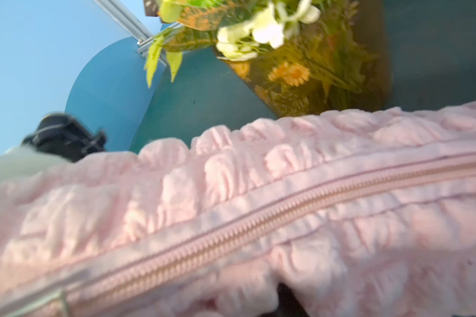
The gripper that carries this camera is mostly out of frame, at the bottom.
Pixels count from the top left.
Input: To center the bag at pixel [109, 273] on the gripper's axis, what sideways and vertical motion is required in m? Digits only. Use signs: + is left and up.
Output: 0.026, 0.035
